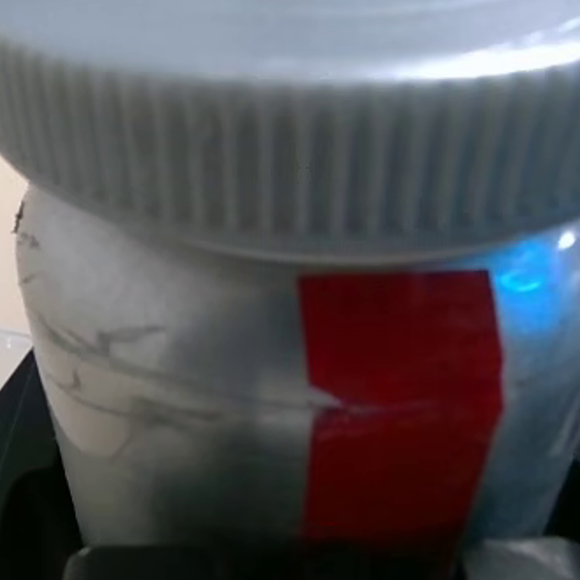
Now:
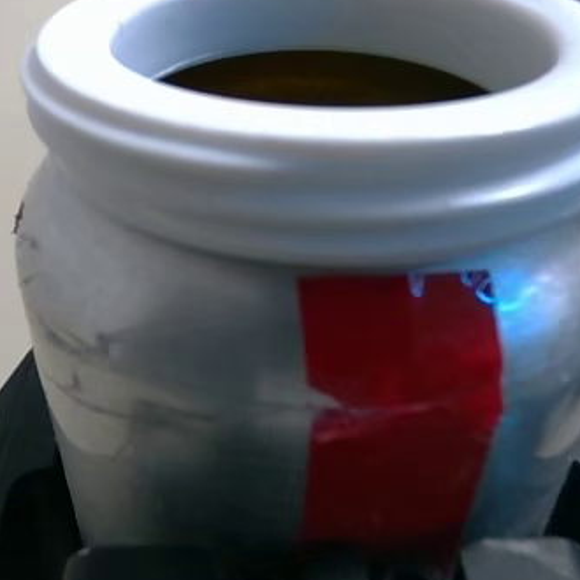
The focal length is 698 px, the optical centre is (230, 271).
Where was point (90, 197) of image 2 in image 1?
moved
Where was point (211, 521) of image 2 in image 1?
on the gripper
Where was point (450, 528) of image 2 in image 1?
on the gripper
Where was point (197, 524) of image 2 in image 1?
on the gripper
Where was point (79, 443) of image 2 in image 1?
on the gripper
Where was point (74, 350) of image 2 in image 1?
on the gripper
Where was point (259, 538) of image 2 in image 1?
on the gripper
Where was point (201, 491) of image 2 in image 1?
on the gripper
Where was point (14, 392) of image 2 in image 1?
on the gripper
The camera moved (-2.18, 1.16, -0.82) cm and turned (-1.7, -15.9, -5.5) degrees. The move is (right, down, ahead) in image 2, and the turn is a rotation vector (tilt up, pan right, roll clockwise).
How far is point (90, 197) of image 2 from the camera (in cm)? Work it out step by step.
Match in image 1: it moved, so can't triangulate
Depth by eye ≈ 6.1 cm
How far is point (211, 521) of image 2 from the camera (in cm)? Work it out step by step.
Match in image 1: it moves with the camera, so can't triangulate
Depth by eye ≈ 6.4 cm
